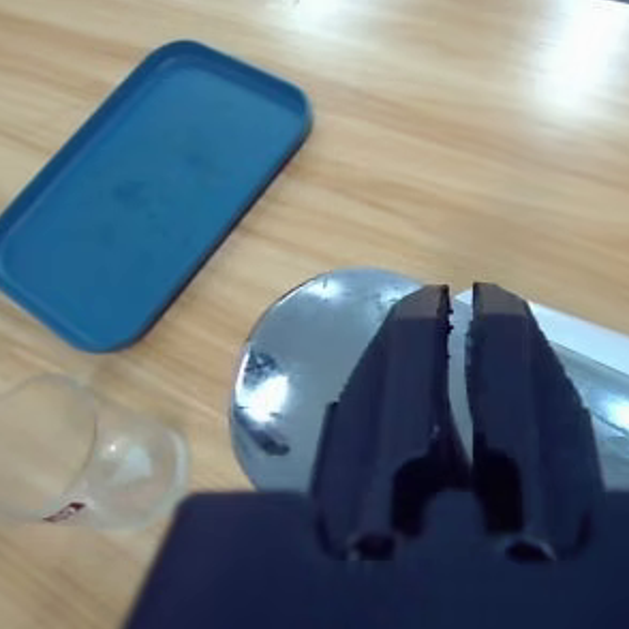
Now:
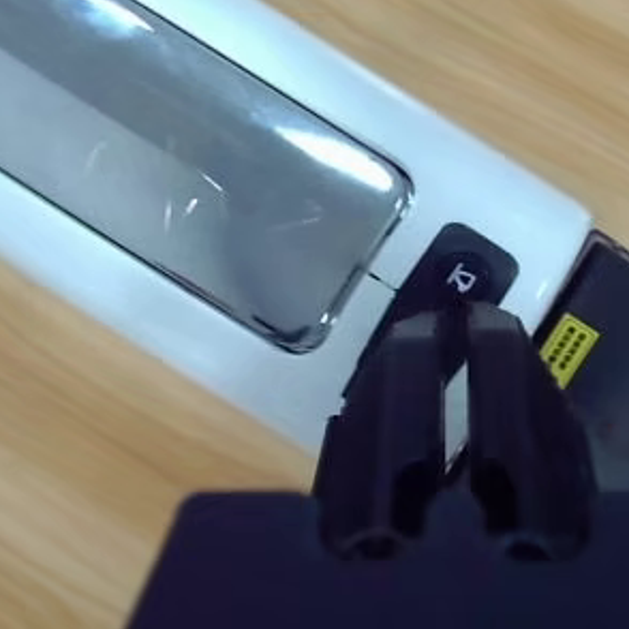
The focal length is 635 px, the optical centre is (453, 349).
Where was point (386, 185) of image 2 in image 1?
out of view
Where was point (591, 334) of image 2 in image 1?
out of view
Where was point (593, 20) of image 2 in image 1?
out of view
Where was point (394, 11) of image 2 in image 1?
out of view
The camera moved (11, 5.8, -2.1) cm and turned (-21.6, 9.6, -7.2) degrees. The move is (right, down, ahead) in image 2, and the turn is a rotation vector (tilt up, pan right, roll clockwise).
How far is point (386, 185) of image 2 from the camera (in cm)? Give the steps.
Same point in image 1: out of view, so can't triangulate
Estimated depth ≈ 14.3 cm
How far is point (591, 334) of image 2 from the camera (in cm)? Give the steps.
Same point in image 1: out of view, so can't triangulate
Estimated depth ≈ 19.5 cm
